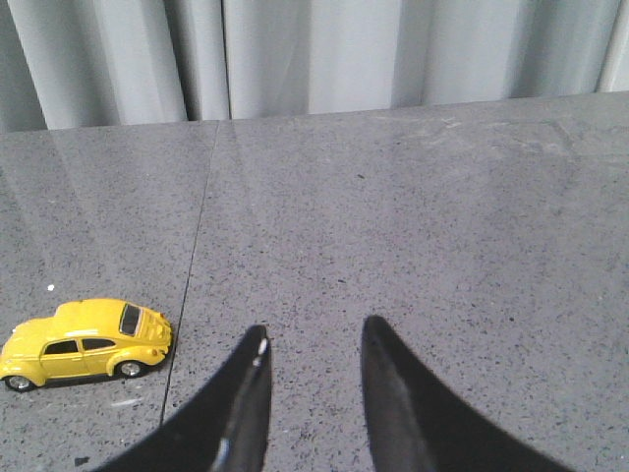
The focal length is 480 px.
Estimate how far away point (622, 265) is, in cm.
39.0
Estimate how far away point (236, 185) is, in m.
0.52
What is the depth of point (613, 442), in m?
0.27
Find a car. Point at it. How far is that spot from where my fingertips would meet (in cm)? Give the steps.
Where the fingertips would meet: at (323, 357), depth ≈ 11.7 cm
Car: at (94, 336), depth ≈ 29.9 cm
Ahead = object depth − fingertip depth = 29.9 − 11.7 = 18.2 cm
Right of the fingertips ≈ -13.6 cm
Down from the fingertips ≈ 3.7 cm
Total distance = √(ahead² + right² + down²) = √(18.2² + (-13.6)² + 3.7²) = 23.0 cm
